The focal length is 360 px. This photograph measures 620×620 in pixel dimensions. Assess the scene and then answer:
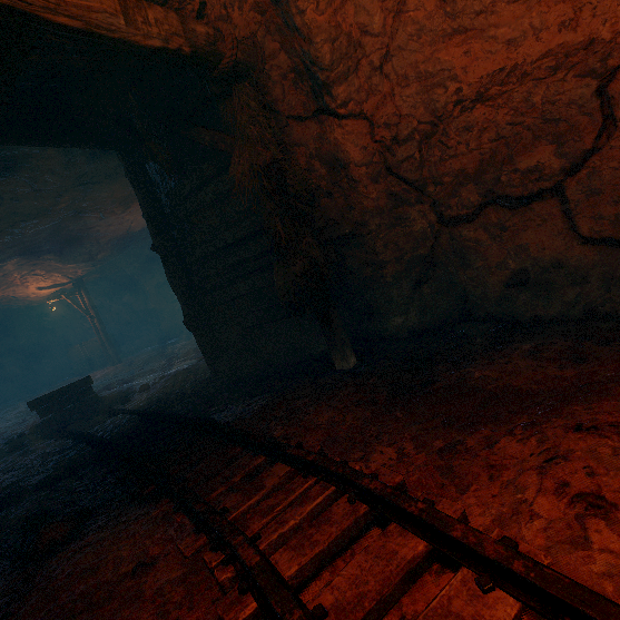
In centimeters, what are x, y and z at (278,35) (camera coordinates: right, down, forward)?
(-35, -305, 408)

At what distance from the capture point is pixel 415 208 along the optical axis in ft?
14.3

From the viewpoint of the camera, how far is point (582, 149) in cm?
325

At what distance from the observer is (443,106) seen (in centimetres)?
371

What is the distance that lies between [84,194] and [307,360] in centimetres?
712

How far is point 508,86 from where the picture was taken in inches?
133

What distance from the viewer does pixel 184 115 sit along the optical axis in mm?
4906

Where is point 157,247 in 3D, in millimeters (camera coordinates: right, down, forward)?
(-2559, -1034, 5974)

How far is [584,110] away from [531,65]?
1.99 ft

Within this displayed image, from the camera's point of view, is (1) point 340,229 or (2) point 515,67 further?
(1) point 340,229

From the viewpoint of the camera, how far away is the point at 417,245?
4609mm

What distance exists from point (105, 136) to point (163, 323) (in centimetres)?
1741

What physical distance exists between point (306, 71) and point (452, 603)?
15.5 feet

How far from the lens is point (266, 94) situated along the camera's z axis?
14.3ft

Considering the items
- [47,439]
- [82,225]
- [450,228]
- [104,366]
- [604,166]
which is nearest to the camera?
[604,166]

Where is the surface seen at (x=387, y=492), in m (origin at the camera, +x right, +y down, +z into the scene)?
(0.41, 0.97, 1.86)

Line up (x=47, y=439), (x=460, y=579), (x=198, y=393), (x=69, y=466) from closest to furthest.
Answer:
(x=460, y=579), (x=69, y=466), (x=198, y=393), (x=47, y=439)

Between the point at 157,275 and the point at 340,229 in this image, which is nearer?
the point at 340,229

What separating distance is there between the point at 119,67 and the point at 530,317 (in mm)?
5597

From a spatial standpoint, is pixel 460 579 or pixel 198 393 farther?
pixel 198 393

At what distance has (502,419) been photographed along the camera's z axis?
2.52 metres

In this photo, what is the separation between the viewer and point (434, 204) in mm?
4244

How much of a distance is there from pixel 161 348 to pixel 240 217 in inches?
532
